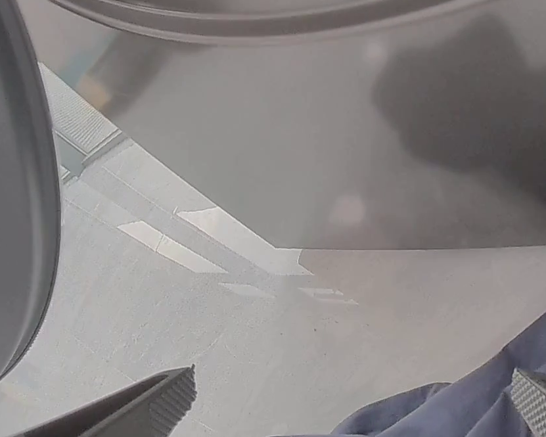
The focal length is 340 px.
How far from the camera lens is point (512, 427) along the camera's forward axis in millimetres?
154

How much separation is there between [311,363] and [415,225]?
0.599 ft

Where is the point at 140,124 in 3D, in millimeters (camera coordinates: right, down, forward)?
(-117, -80, 289)

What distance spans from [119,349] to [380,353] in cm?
52.7

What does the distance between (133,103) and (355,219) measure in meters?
0.21

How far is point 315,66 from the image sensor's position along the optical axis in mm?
166

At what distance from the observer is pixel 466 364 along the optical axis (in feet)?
0.78

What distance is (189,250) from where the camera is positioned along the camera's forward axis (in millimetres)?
631

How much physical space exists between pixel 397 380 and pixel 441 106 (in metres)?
0.24

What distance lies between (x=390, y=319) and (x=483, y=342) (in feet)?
0.30

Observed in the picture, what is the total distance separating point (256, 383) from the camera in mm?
378

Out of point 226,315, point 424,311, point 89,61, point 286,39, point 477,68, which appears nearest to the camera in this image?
point 477,68

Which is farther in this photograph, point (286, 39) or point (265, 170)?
point (265, 170)

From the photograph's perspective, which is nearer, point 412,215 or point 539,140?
point 539,140

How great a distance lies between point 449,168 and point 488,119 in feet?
0.16

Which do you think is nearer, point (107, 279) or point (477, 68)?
point (477, 68)

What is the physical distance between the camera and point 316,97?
0.612 ft

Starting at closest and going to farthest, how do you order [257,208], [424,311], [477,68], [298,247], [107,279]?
[477,68] < [424,311] < [257,208] < [298,247] < [107,279]

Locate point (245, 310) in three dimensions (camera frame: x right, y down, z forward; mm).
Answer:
(-38, 122, 453)

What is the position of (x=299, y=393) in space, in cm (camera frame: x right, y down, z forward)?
(2.2, 18.2, 33.3)

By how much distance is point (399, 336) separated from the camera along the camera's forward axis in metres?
0.29

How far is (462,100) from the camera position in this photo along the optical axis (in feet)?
0.48

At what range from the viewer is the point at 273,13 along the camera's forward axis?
150 mm
